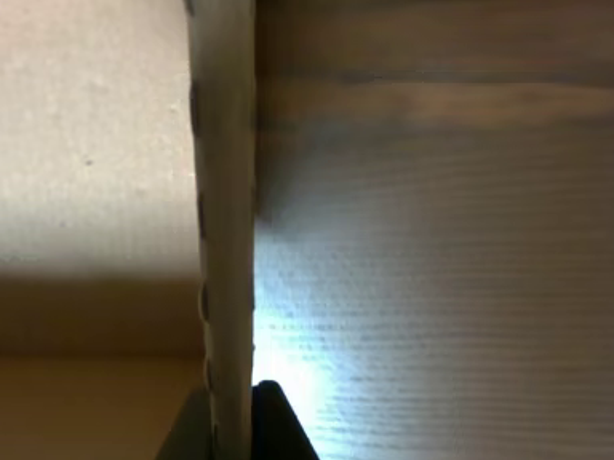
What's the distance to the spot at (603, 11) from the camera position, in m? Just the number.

0.194

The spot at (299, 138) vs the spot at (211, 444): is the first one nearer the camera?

No

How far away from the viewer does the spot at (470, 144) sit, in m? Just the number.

0.207

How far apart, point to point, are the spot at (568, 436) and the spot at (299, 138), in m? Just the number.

0.180

